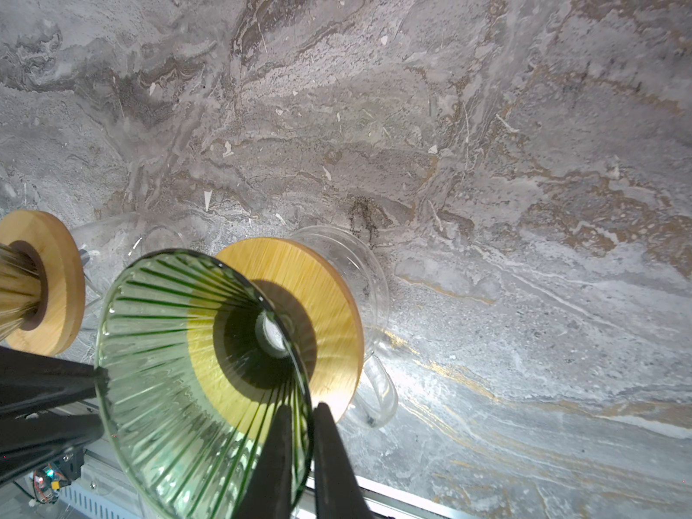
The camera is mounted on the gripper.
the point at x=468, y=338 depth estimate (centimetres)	22.4
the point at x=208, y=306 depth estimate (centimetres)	13.9
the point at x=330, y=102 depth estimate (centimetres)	23.3
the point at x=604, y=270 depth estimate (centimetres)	20.3
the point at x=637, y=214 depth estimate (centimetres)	19.7
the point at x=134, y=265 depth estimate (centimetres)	9.9
